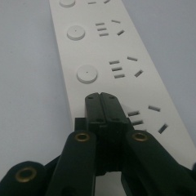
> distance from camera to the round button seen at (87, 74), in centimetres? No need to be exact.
12 cm.
